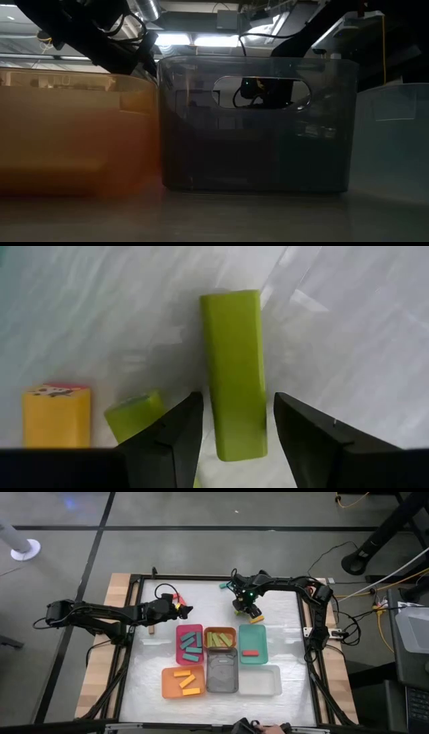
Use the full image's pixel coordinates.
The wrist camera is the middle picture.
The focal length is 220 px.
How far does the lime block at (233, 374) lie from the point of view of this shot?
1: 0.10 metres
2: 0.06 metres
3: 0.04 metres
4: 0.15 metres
1: 0.10 metres
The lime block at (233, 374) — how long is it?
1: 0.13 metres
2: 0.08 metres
2: 0.08 metres
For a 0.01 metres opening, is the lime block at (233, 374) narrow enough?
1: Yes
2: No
2: No
